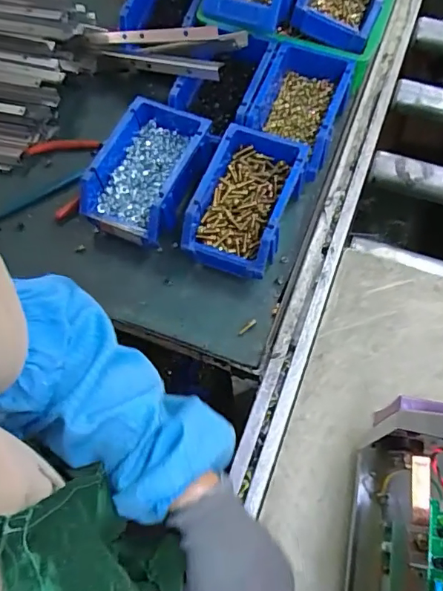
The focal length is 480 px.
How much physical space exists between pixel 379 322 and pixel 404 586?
0.27 metres

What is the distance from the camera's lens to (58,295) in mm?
338

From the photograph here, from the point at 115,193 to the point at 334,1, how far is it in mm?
397

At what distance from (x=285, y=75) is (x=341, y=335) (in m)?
0.35

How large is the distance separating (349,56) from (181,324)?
0.40m

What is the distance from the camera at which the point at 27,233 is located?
0.60 meters

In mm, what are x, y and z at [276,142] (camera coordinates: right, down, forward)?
(68, -182, 564)

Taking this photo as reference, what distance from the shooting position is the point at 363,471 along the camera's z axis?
0.48 m

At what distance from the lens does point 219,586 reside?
31.8 cm

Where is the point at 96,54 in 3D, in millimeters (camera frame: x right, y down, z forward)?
(-170, -336, 679)

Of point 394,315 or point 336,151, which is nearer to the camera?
point 394,315

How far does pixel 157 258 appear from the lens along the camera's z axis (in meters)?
0.58

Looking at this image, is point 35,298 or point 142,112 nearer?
point 35,298

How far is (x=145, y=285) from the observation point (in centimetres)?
57.2

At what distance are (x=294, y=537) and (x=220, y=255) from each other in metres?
0.30

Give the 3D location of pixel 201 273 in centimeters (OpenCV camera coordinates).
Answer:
(-2.1, -2.7, 57.3)

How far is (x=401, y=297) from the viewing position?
55.6 cm

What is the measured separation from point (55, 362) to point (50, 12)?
56.2 cm

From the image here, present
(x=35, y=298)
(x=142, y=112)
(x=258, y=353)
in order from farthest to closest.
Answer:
(x=142, y=112)
(x=258, y=353)
(x=35, y=298)

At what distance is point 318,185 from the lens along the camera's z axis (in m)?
0.61

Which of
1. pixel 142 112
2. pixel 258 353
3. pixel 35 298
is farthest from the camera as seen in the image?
pixel 142 112

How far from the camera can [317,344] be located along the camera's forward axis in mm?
540

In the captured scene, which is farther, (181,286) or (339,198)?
(339,198)
